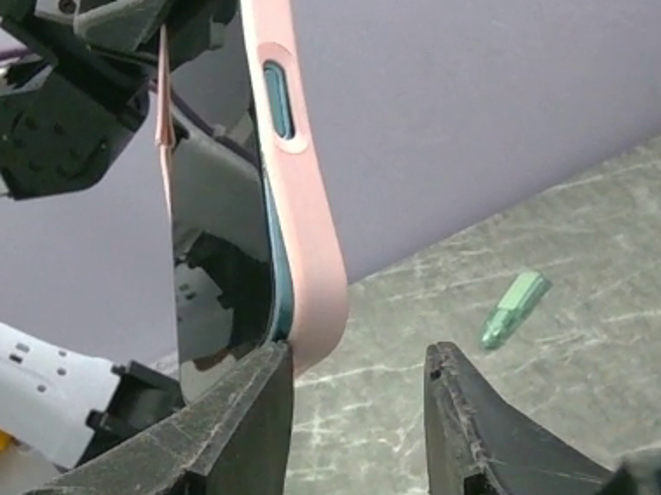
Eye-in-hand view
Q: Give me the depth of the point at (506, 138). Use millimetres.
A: 769 mm
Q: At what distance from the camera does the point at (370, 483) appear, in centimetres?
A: 56.4 cm
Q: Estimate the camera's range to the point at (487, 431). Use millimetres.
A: 93 mm
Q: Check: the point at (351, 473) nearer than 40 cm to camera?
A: no
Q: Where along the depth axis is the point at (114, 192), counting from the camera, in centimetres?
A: 77.7 cm
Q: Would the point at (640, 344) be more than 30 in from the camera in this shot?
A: no
